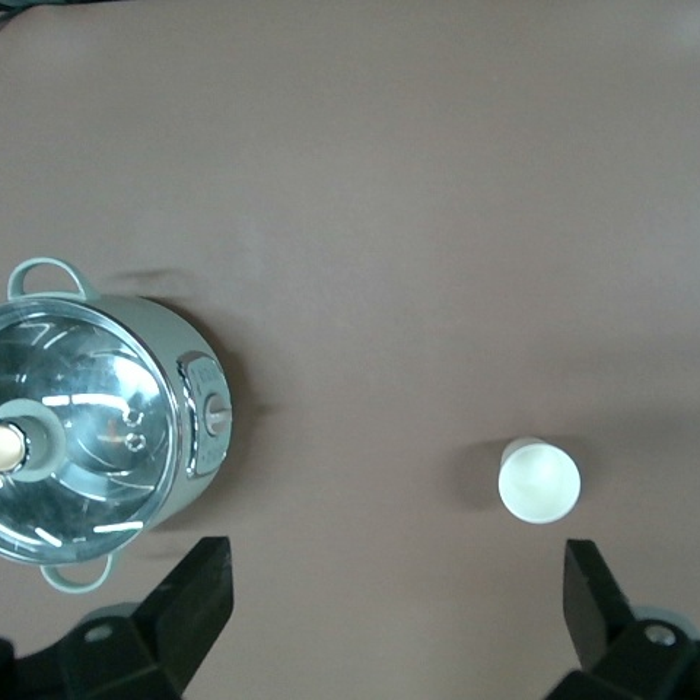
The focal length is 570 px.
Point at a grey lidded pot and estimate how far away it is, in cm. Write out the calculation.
Position in the image: (79, 430)
Endpoints: (4, 555), (143, 299)
Size in the image = √((143 − 4)² + (555 − 299)²) = 291 px
Real size ≈ 26.8 cm
Depth = focal length × real size ÷ size in the image = 570 × 26.8 ÷ 291 = 52.5 cm
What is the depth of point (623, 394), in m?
0.617
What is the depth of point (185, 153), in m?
0.610
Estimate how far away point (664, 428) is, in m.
0.619
